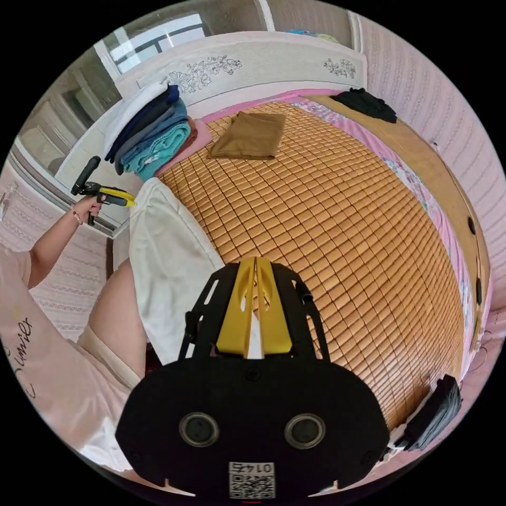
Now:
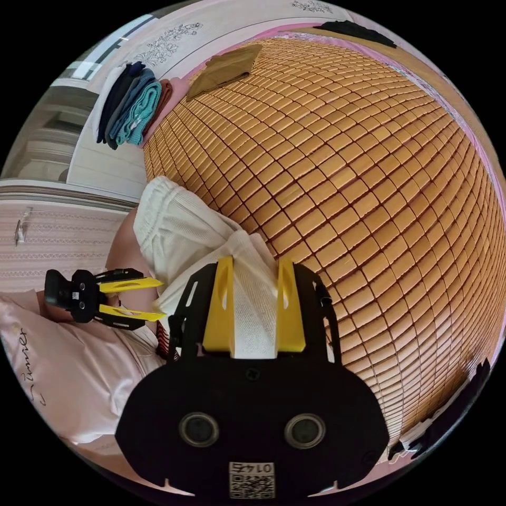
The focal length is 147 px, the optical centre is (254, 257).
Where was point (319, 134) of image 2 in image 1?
[323, 248]
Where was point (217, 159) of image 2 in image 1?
[241, 248]
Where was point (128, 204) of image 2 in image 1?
[105, 224]
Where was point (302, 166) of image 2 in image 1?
[309, 274]
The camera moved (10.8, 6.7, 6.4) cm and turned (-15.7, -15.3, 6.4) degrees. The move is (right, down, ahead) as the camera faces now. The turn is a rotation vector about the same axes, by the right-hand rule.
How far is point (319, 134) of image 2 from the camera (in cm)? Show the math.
Same point in image 1: (323, 248)
Lens distortion: too large to triangulate
Depth by eye ≈ 15.3 cm
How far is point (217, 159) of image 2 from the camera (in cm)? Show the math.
Same point in image 1: (241, 248)
Lens distortion: too large to triangulate
Depth by eye ≈ 21.7 cm
